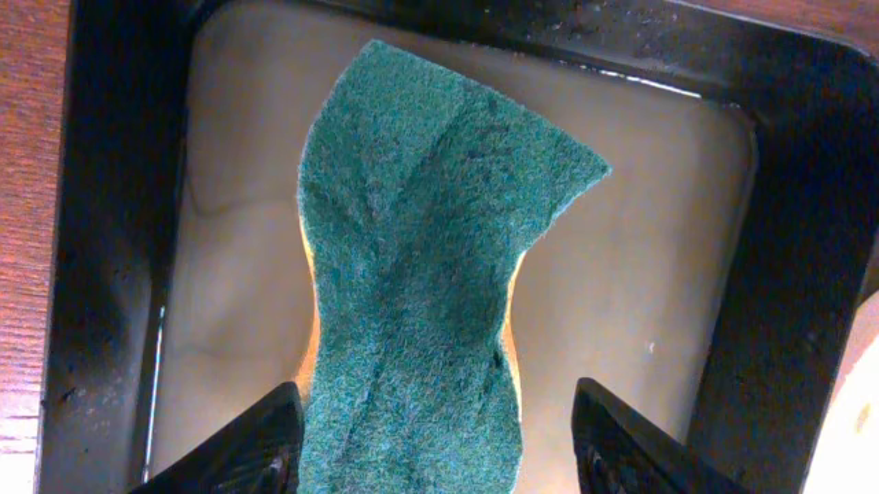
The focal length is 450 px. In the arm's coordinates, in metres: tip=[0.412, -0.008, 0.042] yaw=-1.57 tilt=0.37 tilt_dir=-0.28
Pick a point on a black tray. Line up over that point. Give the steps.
Black tray: pixel (801, 81)
Going straight down, the gripper lands at: (430, 378)
Offset right in the image ~ 0.102 m
Offset up in the image ~ 0.077 m
Image right, in the arm's axes = (cos(yaw), sin(yaw)) = (cos(-1.57), sin(-1.57)) = (0.001, -1.000)
Image up, in the arm's axes = (-sin(yaw), cos(yaw)) = (1.000, 0.001)
Move = offset right * image right + offset up * image up = 0.102 * (0.001, -1.000) + 0.077 * (1.000, 0.001) = (0.077, -0.102) m
New position = tip + move = (0.412, -0.008) + (0.077, -0.102) = (0.489, -0.110) m
Distance to move = sqrt(0.077**2 + (-0.102)**2) = 0.128 m
Lined up to begin with (within 0.02 m)? 0.128 >= 0.02, so no
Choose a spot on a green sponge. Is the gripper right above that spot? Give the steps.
Green sponge: pixel (444, 176)
Going straight down, the gripper lands at: (430, 378)
Offset right in the image ~ 0.003 m
Offset up in the image ~ 0.049 m
Image right, in the arm's axes = (cos(yaw), sin(yaw)) = (cos(-1.57), sin(-1.57)) = (0.001, -1.000)
Image up, in the arm's axes = (-sin(yaw), cos(yaw)) = (1.000, 0.001)
Move = offset right * image right + offset up * image up = 0.003 * (0.001, -1.000) + 0.049 * (1.000, 0.001) = (0.049, -0.003) m
New position = tip + move = (0.412, -0.008) + (0.049, -0.003) = (0.461, -0.011) m
Distance to move = sqrt(0.049**2 + (-0.003)**2) = 0.049 m
Lined up (within 0.02 m)? 0.049 >= 0.02, so no
